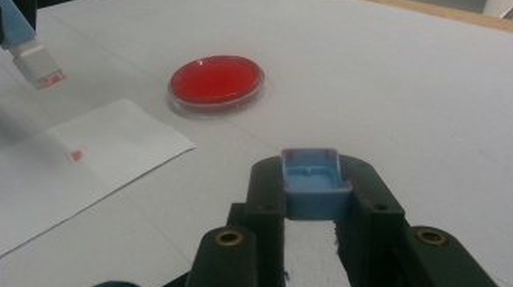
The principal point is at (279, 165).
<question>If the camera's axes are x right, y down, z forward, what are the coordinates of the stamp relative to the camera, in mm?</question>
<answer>(-140, -64, 191)</answer>
